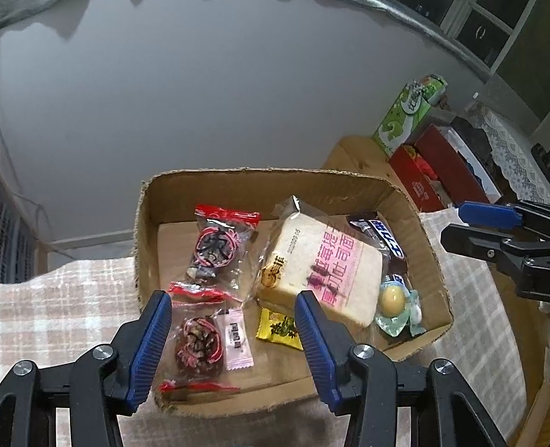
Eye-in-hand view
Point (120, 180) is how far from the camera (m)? 0.67 metres.
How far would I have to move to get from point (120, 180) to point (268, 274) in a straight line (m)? 0.63 metres.
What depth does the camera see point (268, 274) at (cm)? 22 centimetres.
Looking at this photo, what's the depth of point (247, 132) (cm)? 71 centimetres.
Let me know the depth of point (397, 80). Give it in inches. 29 inches.
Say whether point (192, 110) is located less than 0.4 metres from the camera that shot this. No.
